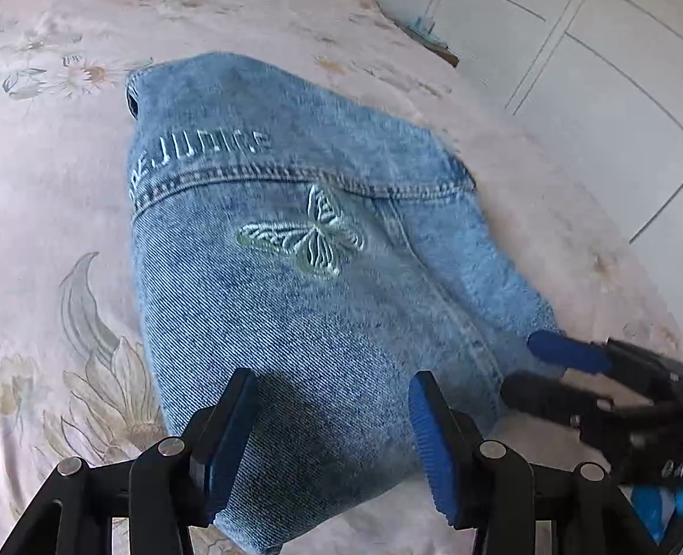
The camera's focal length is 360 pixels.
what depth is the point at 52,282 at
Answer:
Close to 6.6 inches.
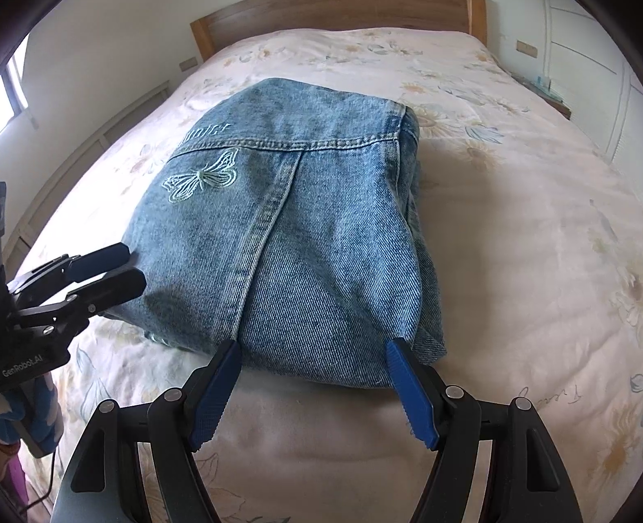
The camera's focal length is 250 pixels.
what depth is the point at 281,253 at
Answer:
Close to 5.4 inches.
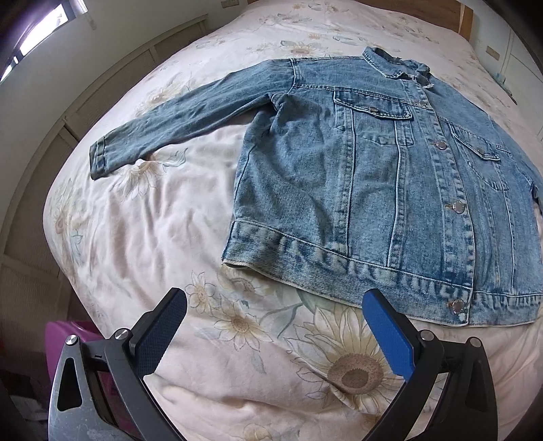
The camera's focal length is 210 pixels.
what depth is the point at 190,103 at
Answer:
Close to 12.0 inches.
